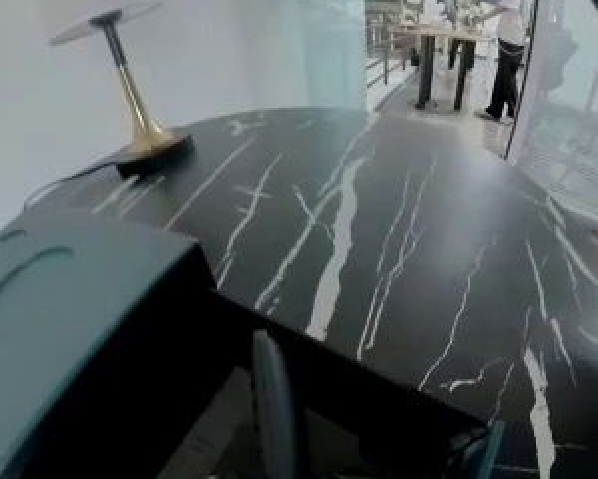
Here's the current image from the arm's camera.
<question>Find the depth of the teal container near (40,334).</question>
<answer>11.4 cm.</answer>
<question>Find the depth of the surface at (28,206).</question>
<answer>44.1 cm.</answer>
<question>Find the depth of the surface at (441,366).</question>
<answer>15.4 cm.</answer>
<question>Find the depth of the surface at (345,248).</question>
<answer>24.3 cm.</answer>
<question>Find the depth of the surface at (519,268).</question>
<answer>21.1 cm.</answer>
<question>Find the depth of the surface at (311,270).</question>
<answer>22.6 cm.</answer>
